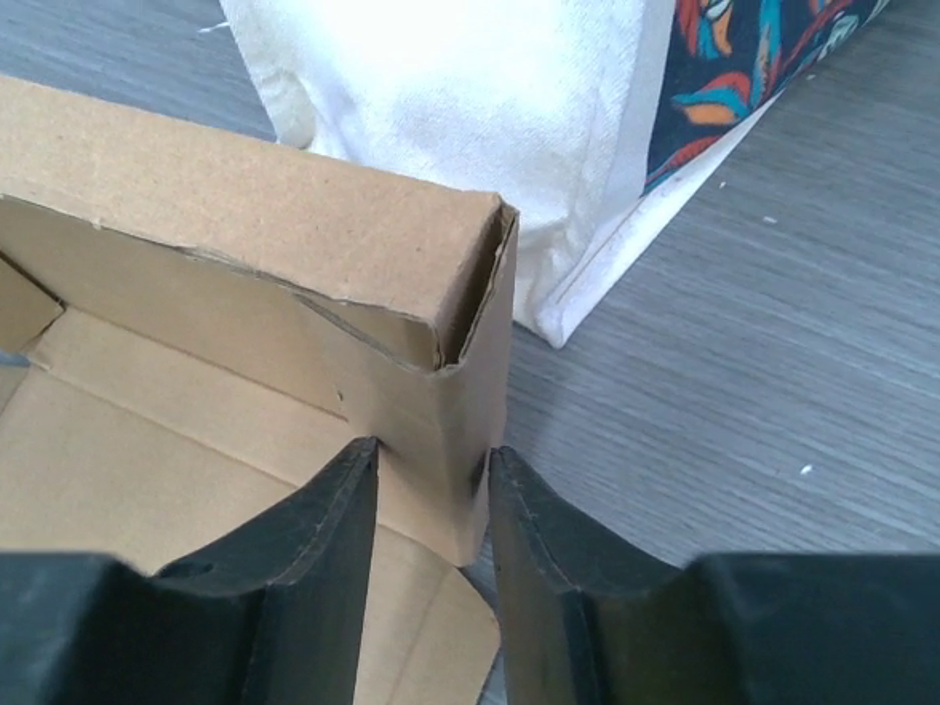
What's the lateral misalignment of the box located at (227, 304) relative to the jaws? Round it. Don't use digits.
Five centimetres left.
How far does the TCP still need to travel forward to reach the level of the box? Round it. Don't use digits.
Four centimetres.
